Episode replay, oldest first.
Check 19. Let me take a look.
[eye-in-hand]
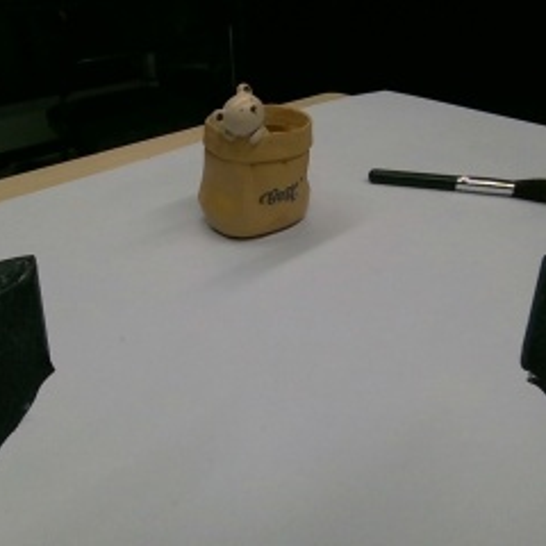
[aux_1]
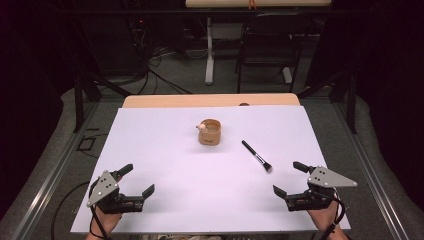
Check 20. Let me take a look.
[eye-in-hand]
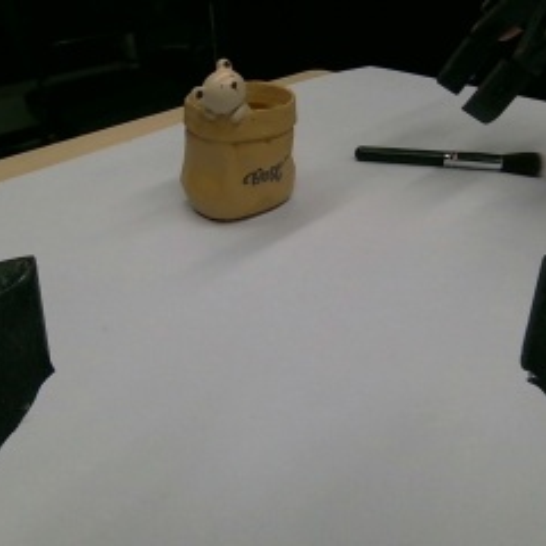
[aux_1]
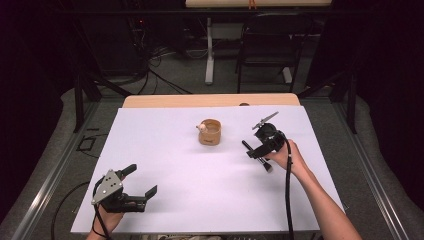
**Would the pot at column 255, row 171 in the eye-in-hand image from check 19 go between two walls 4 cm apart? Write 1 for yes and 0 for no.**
0

